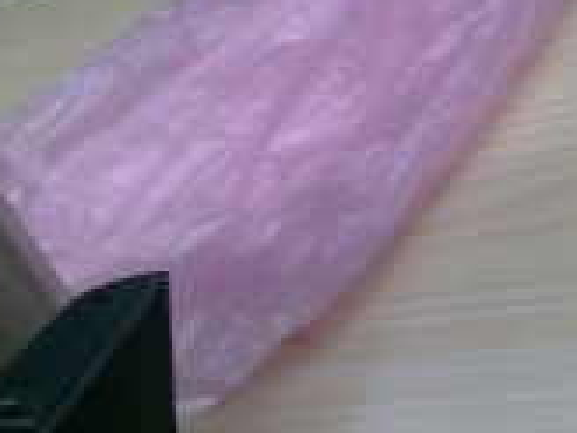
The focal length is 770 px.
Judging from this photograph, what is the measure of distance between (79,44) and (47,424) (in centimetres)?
42.9

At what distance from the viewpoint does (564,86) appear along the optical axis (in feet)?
0.932

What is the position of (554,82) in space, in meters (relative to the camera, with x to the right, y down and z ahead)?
(0.102, -0.051, 0.288)

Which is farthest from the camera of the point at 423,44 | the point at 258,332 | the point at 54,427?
the point at 423,44

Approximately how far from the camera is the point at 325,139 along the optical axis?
0.893ft

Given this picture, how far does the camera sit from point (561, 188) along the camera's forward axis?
253 mm

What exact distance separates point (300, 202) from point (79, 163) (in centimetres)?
13.1

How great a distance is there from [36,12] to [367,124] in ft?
1.219

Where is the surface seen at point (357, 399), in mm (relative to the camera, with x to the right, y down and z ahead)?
(21, 56, 231)

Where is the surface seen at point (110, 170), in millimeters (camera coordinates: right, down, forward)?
(-72, -18, 321)

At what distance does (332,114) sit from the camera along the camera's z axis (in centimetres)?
28.2

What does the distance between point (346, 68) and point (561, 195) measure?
0.100 metres

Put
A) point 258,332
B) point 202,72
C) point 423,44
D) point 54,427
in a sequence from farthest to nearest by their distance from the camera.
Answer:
point 202,72 > point 423,44 > point 258,332 > point 54,427

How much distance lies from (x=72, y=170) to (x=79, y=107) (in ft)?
0.164

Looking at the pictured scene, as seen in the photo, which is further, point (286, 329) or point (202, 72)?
point (202, 72)

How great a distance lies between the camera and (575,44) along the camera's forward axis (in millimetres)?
297

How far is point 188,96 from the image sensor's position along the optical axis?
0.345 metres

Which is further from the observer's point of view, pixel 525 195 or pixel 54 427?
pixel 525 195

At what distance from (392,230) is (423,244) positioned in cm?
2.5

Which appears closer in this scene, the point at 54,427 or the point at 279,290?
the point at 54,427

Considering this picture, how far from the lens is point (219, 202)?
26.8cm

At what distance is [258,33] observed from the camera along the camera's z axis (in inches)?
14.41

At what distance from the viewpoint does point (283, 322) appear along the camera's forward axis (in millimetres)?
235
